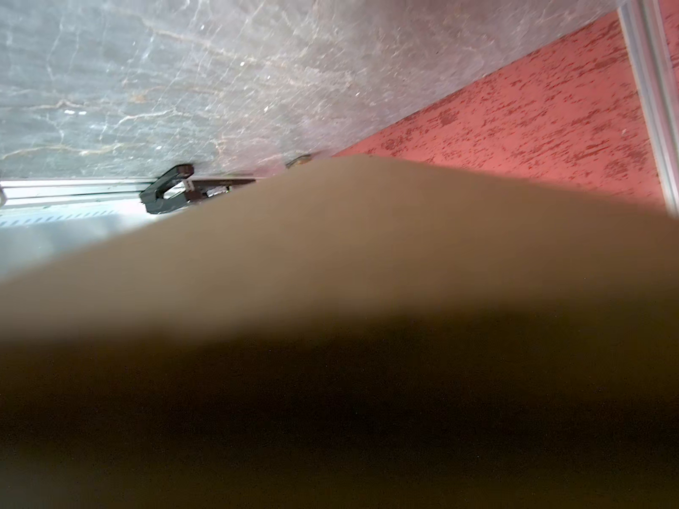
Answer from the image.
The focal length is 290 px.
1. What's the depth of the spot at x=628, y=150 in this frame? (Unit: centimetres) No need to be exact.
58 cm from the camera.
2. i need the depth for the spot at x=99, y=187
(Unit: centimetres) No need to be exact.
That's 35 cm.
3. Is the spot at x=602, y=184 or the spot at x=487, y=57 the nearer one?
I'd say the spot at x=487, y=57.
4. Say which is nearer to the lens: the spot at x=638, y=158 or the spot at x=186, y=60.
I'd say the spot at x=186, y=60.
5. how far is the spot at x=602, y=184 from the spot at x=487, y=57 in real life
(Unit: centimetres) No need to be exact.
Around 37 cm, point to point.
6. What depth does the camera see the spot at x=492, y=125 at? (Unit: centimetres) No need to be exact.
The depth is 64 cm.
